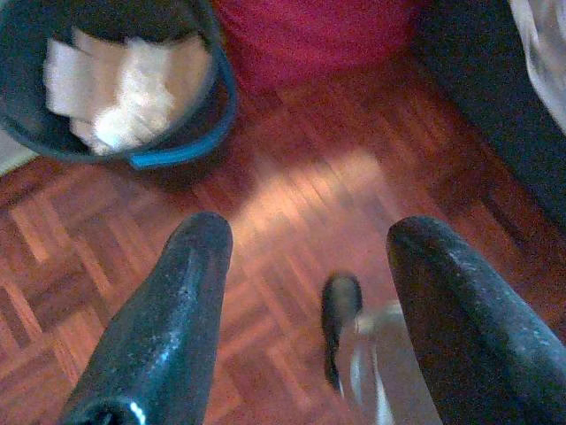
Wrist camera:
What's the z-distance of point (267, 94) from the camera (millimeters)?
Roughly 734 millimeters from the viewpoint.
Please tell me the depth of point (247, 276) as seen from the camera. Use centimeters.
That's 66.5 centimeters.
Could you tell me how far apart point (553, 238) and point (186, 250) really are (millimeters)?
Just about 786 millimeters.
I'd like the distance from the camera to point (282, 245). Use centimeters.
The camera is 67.3 centimeters from point (282, 245).
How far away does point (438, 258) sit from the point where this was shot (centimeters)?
7.5 centimeters.
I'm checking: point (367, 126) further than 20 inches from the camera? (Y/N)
Y.
